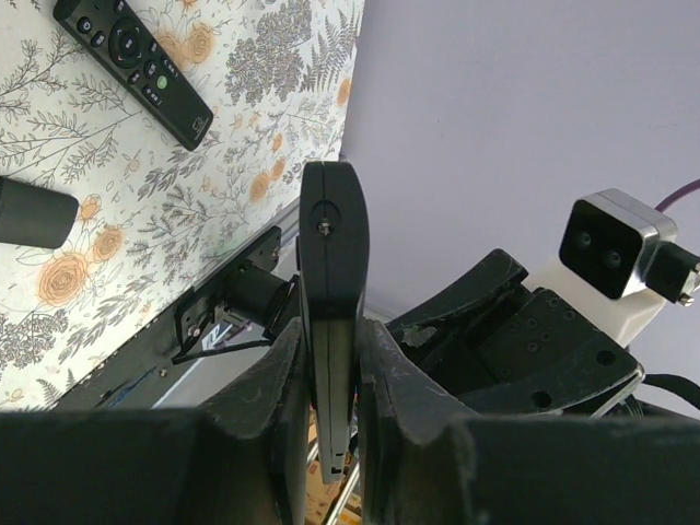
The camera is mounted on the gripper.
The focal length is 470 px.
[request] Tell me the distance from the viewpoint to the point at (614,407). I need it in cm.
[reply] Approximately 22.7 cm
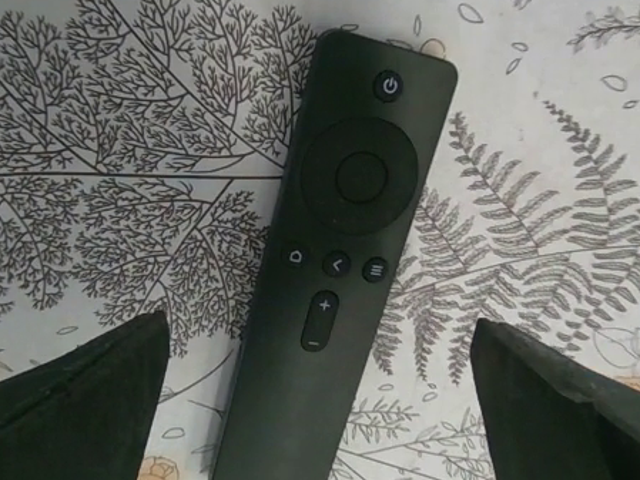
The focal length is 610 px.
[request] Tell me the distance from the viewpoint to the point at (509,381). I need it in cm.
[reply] Approximately 11.6 cm
